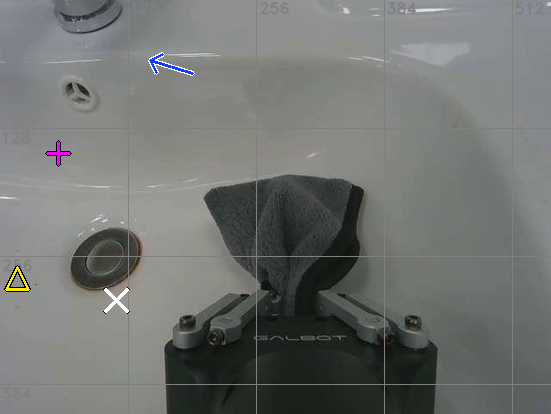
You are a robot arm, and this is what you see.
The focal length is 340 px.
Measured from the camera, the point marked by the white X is 0.26m away.
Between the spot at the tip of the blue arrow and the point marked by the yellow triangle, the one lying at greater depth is the point marked by the yellow triangle.
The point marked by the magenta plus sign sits 0.29m from the camera.
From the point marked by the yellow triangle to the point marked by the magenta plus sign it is 0.11m.
